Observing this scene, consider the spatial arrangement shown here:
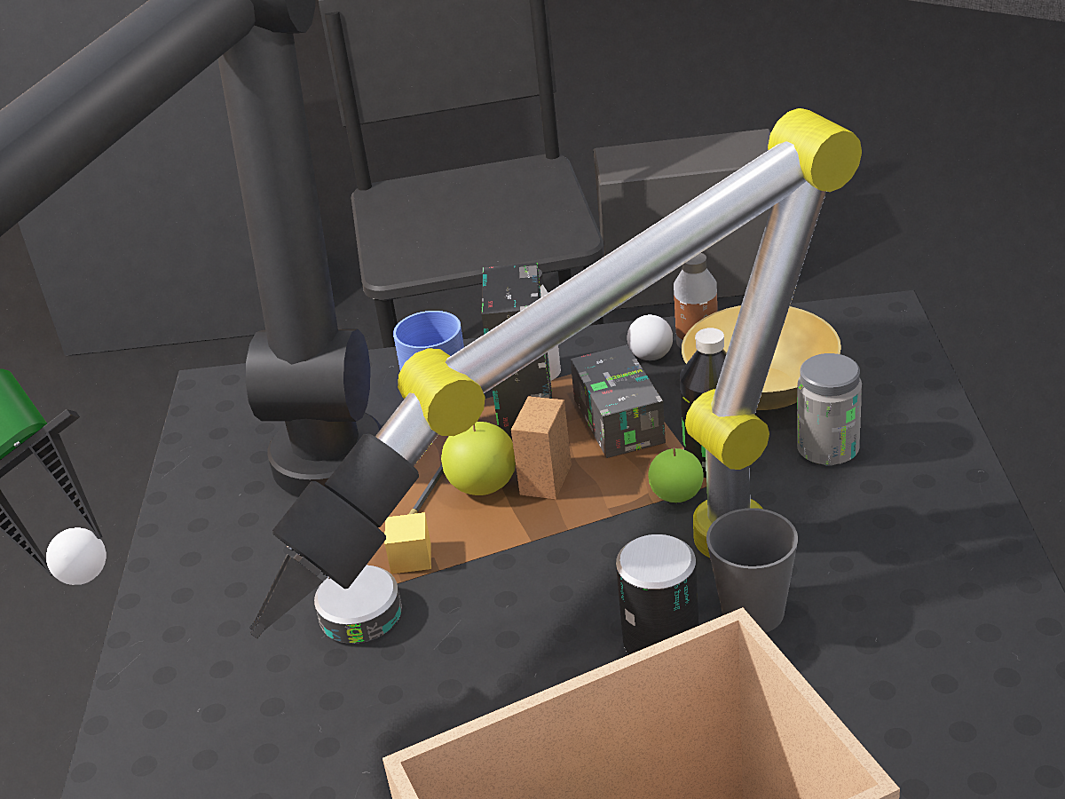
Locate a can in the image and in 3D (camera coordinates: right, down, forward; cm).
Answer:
(656, 590), at (11.3, 17.4, 130.6)

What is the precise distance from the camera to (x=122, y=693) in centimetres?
141.3

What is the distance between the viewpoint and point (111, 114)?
1.24 metres

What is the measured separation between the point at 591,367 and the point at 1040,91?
2718 mm

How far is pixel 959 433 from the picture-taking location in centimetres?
160.8

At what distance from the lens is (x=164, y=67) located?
1.29 metres

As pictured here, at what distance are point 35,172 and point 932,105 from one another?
10.424 feet

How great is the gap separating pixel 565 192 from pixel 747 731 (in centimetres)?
171.5

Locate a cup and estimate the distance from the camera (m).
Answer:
[753, 548], 1.410 m

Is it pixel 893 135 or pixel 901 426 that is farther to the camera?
pixel 893 135

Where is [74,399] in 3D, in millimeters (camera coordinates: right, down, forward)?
(-1012, -1, 3171)

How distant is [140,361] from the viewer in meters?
3.27

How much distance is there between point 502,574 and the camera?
4.909 ft

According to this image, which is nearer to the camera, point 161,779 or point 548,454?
point 161,779

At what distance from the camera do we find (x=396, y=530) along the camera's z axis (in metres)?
1.50

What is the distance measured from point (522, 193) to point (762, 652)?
1787mm

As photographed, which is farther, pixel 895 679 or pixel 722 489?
pixel 722 489

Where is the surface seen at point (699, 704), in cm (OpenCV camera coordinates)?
(13.3, 24.2, 113.7)

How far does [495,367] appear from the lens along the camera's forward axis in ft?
4.17
